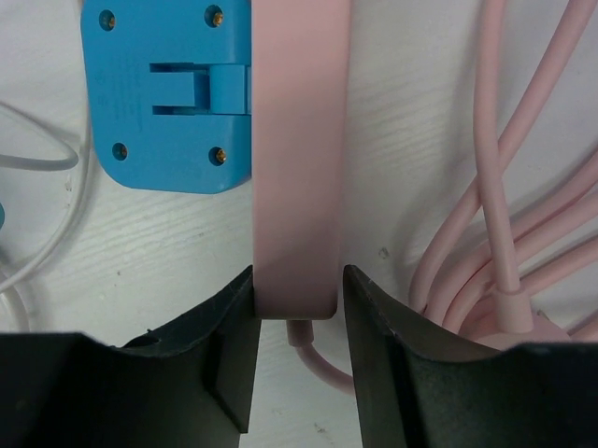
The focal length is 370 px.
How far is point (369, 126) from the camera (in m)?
0.147
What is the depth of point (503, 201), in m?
0.128
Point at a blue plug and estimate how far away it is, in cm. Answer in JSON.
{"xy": [169, 63], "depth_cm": 11.0}
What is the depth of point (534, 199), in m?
0.146
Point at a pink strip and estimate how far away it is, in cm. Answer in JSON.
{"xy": [300, 63], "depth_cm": 10.3}
